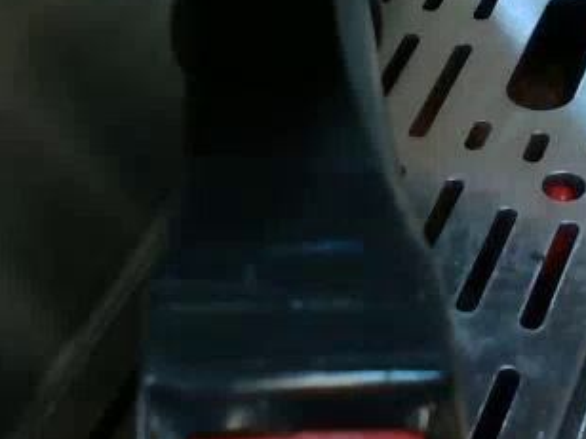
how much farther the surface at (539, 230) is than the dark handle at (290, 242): 18.2cm
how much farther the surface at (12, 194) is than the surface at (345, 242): 12.9cm
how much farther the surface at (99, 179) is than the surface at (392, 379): 17.6cm
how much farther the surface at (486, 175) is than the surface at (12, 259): 6.5cm
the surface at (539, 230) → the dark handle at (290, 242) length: 19.2cm
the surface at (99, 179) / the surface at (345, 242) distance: 16.8cm
